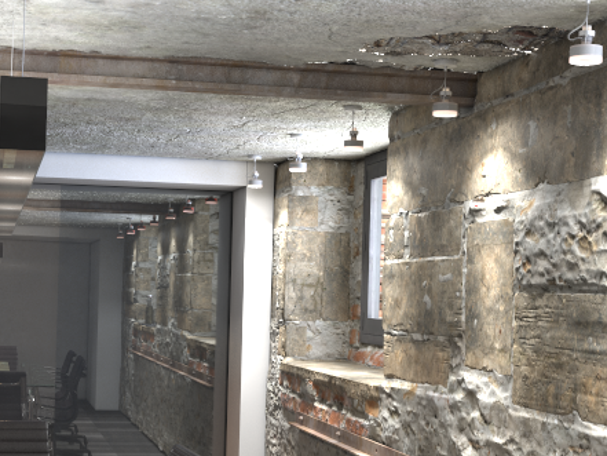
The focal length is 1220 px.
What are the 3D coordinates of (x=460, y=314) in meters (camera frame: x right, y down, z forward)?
(0.51, 0.29, 4.07)

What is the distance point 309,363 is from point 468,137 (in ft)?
8.12

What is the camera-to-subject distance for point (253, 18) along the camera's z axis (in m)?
3.28

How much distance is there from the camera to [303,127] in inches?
212

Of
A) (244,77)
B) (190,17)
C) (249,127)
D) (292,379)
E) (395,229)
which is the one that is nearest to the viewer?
(190,17)

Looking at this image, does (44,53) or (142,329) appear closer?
(44,53)

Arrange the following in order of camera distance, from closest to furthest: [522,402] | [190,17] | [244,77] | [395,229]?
[190,17] < [522,402] < [244,77] < [395,229]

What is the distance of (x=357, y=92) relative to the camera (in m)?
3.98

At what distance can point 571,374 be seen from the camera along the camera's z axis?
3302 mm

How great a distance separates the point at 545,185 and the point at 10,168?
1.84 metres

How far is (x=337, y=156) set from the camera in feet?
21.2

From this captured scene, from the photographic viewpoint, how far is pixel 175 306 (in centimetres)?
701

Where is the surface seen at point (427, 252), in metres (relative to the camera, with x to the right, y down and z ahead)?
(0.44, 0.09, 4.42)

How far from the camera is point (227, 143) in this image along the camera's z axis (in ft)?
19.7

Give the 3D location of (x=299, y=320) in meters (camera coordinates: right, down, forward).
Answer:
(-0.02, 0.49, 6.47)

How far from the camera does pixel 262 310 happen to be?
22.1 ft

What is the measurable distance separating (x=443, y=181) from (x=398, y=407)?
35.9 inches

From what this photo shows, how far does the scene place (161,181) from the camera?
6641mm

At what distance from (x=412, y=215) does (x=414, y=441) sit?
32.8 inches

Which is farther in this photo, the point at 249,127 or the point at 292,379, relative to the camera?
the point at 292,379

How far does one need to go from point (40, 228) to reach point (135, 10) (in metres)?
3.85

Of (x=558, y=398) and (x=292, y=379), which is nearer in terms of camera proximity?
(x=558, y=398)

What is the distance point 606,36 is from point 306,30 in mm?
795
